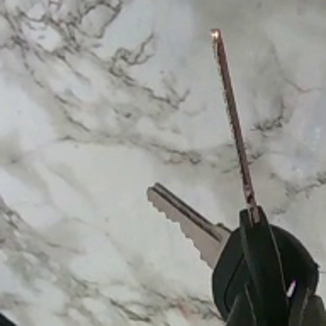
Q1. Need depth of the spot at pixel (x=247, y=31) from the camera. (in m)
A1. 0.286 metres

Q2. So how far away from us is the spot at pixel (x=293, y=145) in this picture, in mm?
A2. 279 millimetres

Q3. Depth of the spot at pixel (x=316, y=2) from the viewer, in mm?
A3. 260 millimetres

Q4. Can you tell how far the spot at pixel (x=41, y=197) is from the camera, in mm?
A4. 408 millimetres

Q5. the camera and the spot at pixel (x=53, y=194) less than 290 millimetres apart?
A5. No

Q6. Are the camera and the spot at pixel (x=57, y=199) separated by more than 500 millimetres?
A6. No

